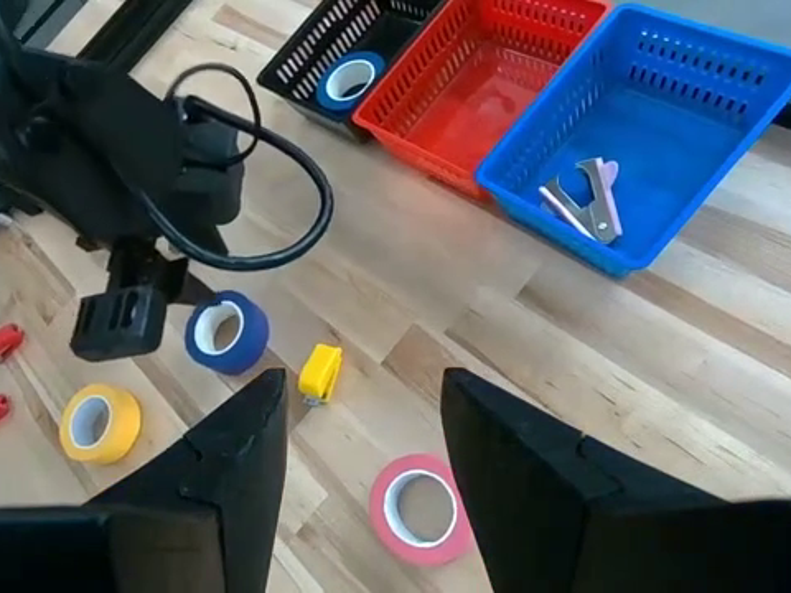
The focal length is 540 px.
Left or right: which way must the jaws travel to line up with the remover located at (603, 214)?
right
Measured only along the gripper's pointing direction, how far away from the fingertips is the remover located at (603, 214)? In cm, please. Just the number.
24.0
